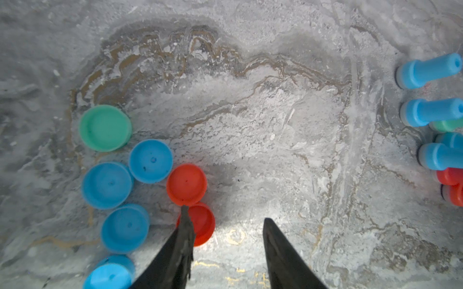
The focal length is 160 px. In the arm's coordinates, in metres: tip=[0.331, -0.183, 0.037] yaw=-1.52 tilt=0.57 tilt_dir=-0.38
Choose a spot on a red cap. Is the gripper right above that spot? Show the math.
Red cap: pixel (204, 225)
Where the gripper would land: (218, 210)
Gap right in the image ≈ -0.011 m
Gap up in the image ≈ -0.007 m
Image right, in the arm's axes = (cos(yaw), sin(yaw)) = (cos(-1.52), sin(-1.52)) = (0.051, -0.999)
Image up, in the arm's axes = (-sin(yaw), cos(yaw)) = (0.999, 0.051)
Move = gap right × image right + gap up × image up = -0.011 × (0.051, -0.999) + (-0.007) × (0.999, 0.051) = (-0.008, 0.011) m
New position = tip + move = (0.331, -0.183) + (-0.008, 0.011) = (0.323, -0.172) m
Length of the move = √((-0.008)² + 0.011²) = 0.014 m
Lined up (within 0.02 m)? 0.014 < 0.02, so yes
